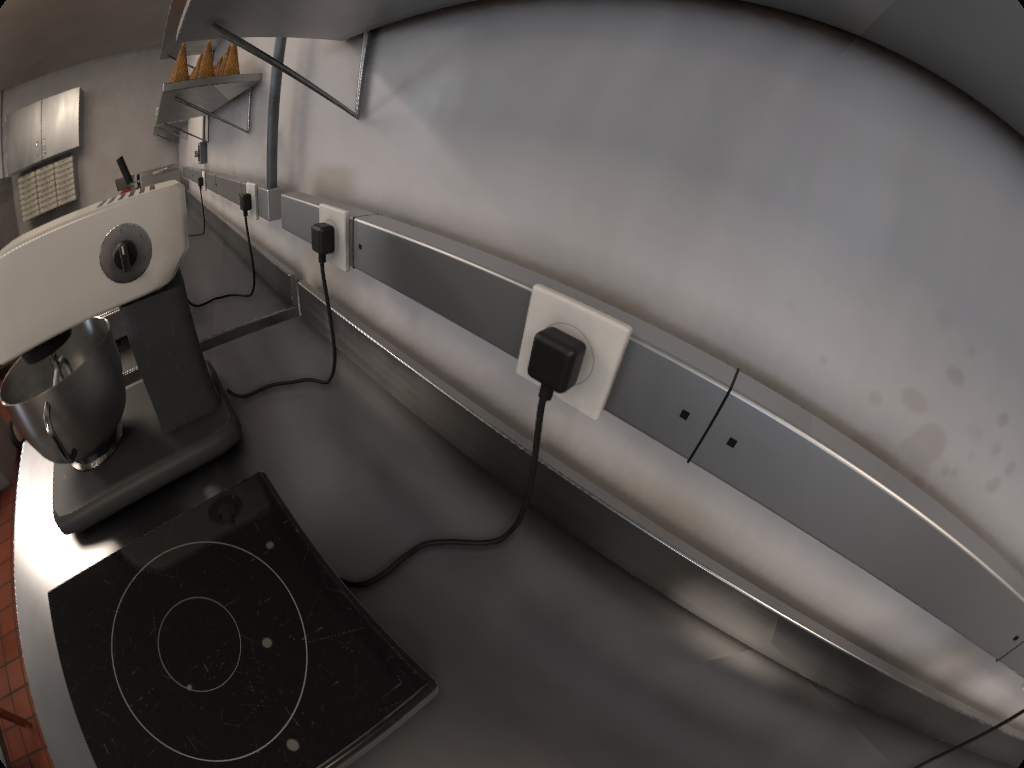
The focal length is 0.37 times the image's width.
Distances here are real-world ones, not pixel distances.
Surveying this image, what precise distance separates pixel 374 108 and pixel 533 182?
0.31 metres

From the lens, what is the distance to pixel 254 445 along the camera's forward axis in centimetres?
44.6

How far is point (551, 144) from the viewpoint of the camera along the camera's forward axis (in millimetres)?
303

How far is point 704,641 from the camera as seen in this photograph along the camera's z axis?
0.32 m

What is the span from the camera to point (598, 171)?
28.8 centimetres

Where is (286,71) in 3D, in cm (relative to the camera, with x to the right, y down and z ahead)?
(-29.2, -40.5, 31.7)

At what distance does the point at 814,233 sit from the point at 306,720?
507 millimetres

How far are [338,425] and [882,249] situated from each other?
634 millimetres

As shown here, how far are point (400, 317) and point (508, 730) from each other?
0.54m

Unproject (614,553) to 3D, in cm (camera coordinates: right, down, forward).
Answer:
(11.7, 19.3, 39.6)

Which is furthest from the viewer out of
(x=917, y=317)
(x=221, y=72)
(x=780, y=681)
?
(x=221, y=72)

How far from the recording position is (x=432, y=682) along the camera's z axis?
227 mm

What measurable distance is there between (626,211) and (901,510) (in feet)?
1.04

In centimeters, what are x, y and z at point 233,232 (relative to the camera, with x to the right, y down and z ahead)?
(-95.3, -51.9, 99.7)

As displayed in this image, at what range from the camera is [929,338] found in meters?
0.16

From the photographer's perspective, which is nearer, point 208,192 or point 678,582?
point 678,582

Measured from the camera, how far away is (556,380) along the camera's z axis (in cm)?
27.3

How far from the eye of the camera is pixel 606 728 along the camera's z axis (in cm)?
24.5

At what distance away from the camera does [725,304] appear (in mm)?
266

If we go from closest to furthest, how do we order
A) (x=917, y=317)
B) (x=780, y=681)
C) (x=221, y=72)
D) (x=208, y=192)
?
(x=917, y=317)
(x=780, y=681)
(x=221, y=72)
(x=208, y=192)

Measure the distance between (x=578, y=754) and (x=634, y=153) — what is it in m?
0.52

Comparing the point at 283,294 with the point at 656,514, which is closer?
the point at 656,514

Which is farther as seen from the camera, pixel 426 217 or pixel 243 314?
pixel 243 314
